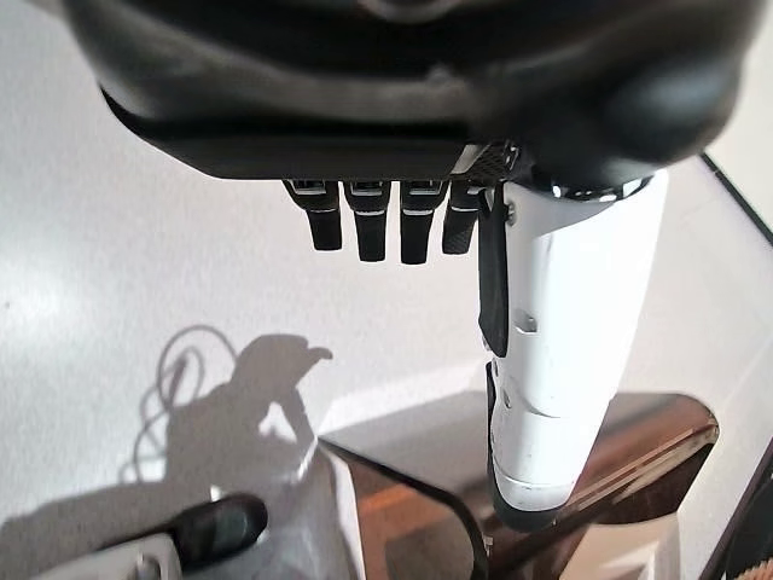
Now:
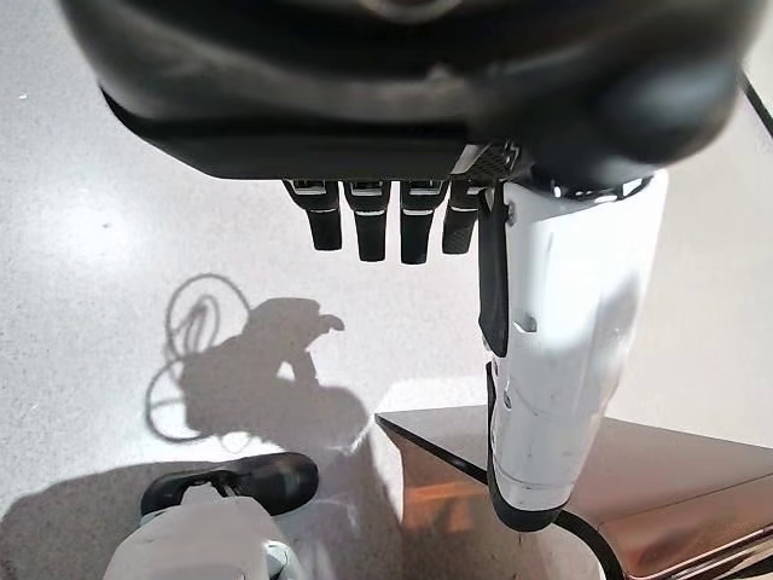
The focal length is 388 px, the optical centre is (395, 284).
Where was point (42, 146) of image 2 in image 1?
out of view
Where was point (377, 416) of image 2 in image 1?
[319, 439]
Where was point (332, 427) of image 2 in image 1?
[276, 459]
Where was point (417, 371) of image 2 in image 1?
[354, 387]
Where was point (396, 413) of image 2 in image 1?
[337, 432]
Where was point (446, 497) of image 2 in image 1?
[399, 501]
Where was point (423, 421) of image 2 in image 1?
[359, 434]
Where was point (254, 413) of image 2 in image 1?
[192, 463]
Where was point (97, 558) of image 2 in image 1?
out of view
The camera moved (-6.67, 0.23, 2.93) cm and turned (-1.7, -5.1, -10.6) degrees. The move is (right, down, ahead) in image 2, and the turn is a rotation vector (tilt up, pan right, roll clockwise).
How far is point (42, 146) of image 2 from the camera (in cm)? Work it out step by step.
Match in image 1: out of view, so can't triangulate
Depth: about 48.4 cm
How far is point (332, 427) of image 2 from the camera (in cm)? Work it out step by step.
Match in image 1: (276, 459)
Lens distortion: small
Without the rotation = (276, 459) rotated by (1.7, 5.1, 10.6) degrees = (286, 420)
Disparity in x = 286 - 332 = -46 px
Pixels from centre = 286 - 395 = -109 px
Depth = (focal length * move right - pixels from centre * move ahead) / disparity = (388 * (-6.67) - (-109) * 2.93) / (-46) = (-2587.96 - (-319.37)) / (-46) = -2268.59 / (-46) = 49.3 cm
